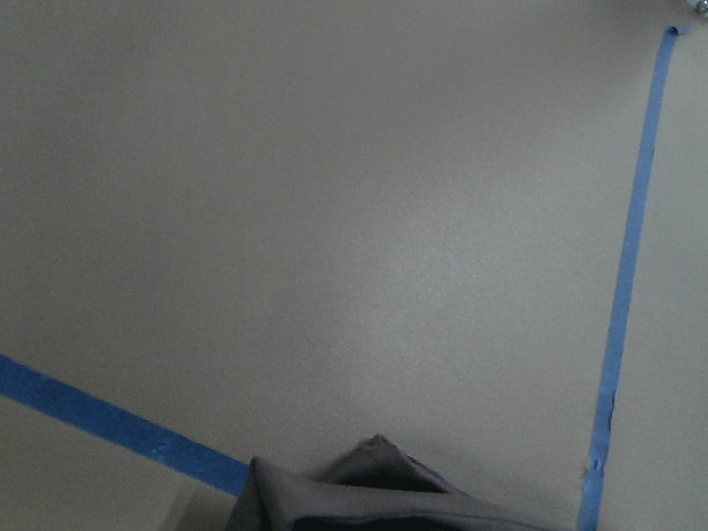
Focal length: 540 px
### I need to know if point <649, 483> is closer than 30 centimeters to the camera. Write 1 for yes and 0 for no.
1

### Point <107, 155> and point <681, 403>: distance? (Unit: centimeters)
28.3 centimeters

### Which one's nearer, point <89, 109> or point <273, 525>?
point <273, 525>

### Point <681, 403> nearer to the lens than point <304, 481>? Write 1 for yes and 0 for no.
0

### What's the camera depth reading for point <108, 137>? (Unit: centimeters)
19.9 centimeters

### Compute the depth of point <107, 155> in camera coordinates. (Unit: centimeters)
19.7 centimeters

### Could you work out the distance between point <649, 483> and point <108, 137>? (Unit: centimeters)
27.1 centimeters

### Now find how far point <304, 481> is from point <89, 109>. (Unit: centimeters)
15.5 centimeters

